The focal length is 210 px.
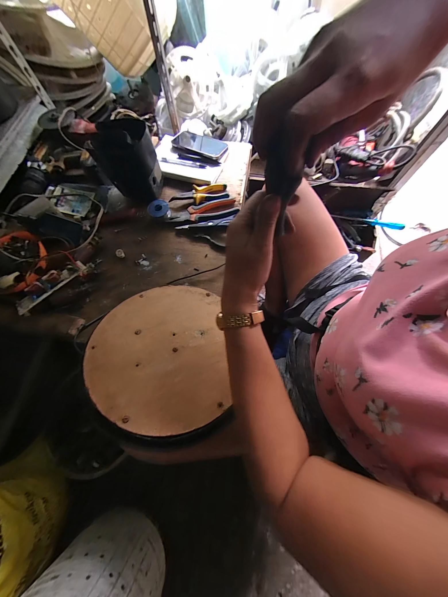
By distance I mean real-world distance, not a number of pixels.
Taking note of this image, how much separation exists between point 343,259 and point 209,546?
32.38 inches

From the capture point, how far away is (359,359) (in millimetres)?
201

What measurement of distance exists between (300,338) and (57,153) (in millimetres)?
788

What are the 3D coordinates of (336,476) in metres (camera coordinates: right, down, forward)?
(0.101, 0.158, 0.188)

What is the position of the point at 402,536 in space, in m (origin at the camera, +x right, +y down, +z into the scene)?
(0.112, 0.150, 0.132)

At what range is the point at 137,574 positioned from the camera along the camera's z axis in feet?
1.402

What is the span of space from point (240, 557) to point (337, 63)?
3.076ft

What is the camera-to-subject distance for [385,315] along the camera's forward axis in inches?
8.09

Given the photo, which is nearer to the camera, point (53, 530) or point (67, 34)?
point (53, 530)

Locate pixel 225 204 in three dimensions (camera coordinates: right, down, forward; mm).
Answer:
(3, -246, 553)

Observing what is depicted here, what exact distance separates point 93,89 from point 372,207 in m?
1.065

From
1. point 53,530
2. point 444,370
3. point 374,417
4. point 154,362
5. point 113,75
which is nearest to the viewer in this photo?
point 444,370

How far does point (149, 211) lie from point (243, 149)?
14.04 inches

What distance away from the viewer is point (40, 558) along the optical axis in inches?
19.60

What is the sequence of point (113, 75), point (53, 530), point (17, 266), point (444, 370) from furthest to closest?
point (113, 75) → point (53, 530) → point (17, 266) → point (444, 370)

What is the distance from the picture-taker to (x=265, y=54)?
64.7 cm

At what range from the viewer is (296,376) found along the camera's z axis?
38.5 cm

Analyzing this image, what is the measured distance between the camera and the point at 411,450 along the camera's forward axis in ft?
0.500

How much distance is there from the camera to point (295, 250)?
494 mm

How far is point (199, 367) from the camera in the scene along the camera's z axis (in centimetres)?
34.0

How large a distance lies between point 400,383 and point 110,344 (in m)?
0.370

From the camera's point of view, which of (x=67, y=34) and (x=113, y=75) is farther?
(x=113, y=75)

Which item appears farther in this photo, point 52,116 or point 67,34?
point 67,34
